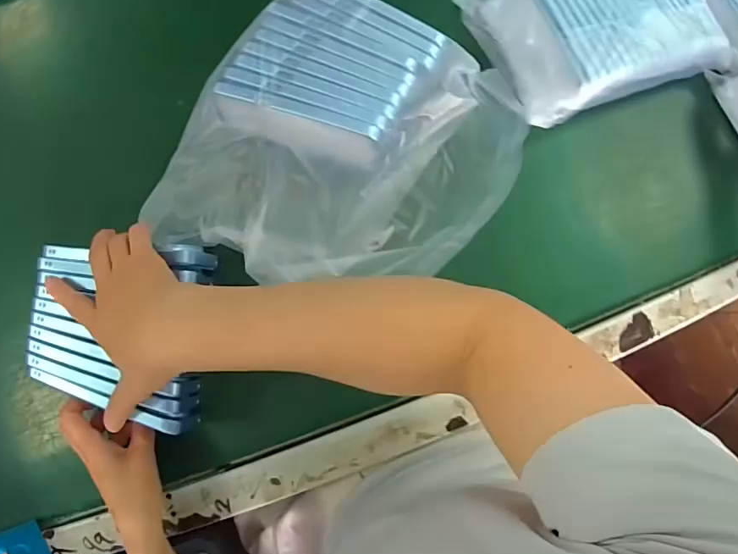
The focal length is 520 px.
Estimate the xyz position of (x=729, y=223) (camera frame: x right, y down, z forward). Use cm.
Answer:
(42.1, -6.7, 50.7)

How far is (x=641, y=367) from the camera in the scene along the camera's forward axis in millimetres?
1019

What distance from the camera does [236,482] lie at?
0.444m

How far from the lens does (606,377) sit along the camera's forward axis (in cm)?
25.7

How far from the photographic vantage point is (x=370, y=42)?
437 mm

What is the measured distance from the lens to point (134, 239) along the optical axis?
0.374m

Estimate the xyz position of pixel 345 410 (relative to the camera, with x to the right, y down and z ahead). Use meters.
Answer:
(-0.024, 0.117, 0.456)

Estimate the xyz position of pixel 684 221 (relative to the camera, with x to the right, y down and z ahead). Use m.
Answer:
(0.351, -0.066, 0.506)

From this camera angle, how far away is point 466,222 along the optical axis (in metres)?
0.473

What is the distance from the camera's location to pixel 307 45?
1.416ft

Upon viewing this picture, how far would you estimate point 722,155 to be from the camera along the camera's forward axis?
0.523 metres

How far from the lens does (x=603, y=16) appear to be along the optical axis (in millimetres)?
450
